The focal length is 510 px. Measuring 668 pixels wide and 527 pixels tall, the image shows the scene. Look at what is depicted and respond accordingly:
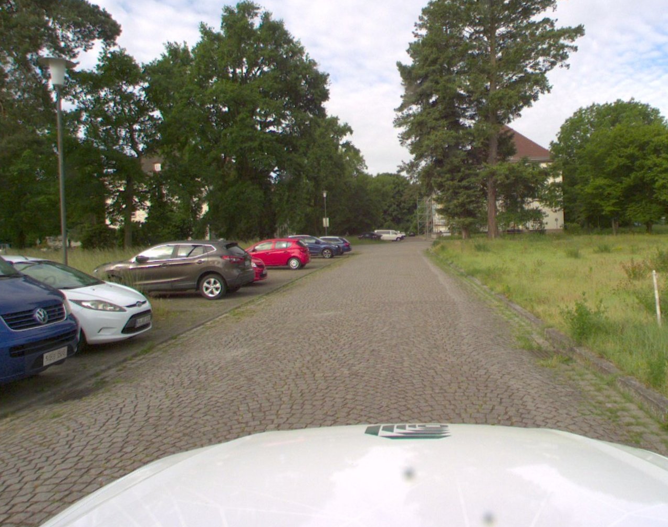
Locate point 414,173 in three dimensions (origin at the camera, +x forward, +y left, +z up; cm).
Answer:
(5042, -839, 896)

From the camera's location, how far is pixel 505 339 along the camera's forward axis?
7.22 metres

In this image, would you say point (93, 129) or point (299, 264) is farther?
point (93, 129)

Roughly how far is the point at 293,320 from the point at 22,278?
441 centimetres

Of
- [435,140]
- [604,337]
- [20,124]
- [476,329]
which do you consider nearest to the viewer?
[604,337]

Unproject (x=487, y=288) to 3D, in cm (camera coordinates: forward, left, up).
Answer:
(1270, -401, -64)

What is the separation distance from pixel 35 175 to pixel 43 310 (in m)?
65.7

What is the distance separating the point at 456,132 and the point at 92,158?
29349mm

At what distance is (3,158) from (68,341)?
29.8m

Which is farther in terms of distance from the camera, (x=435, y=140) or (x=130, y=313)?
(x=435, y=140)

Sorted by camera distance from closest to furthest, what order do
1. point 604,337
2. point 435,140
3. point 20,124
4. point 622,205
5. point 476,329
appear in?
point 604,337, point 476,329, point 20,124, point 435,140, point 622,205

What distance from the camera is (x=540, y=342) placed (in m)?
6.98

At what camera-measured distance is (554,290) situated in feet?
36.1

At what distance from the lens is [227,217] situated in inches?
2050

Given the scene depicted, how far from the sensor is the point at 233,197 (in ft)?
172

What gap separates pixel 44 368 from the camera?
599 cm

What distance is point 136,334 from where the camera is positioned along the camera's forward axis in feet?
28.0

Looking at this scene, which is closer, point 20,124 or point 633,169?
point 20,124

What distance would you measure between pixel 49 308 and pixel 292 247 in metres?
18.3

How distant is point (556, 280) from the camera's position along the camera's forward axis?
12.5 m

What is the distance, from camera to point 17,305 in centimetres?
588

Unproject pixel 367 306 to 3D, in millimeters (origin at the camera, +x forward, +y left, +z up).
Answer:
(10925, -785, -894)

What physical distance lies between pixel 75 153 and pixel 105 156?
369cm
